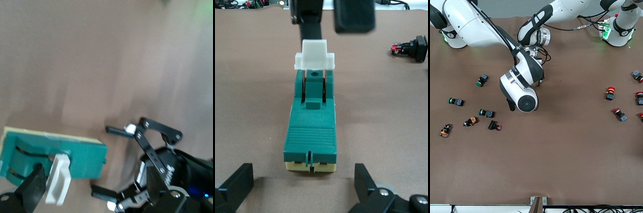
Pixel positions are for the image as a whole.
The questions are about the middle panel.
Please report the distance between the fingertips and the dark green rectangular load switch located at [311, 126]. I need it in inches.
~1.9 in
